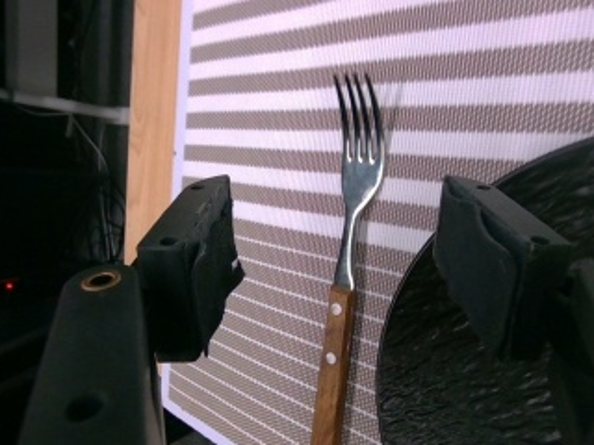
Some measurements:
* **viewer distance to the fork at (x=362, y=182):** 8 inches
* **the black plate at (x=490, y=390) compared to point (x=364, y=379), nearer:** The black plate at (x=490, y=390)
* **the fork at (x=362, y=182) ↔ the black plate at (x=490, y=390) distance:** 4 inches
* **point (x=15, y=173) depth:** 55 inches
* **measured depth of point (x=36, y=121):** 57 inches
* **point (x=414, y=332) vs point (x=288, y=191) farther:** Point (x=288, y=191)
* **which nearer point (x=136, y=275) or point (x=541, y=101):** Point (x=136, y=275)
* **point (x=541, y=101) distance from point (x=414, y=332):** 4 inches
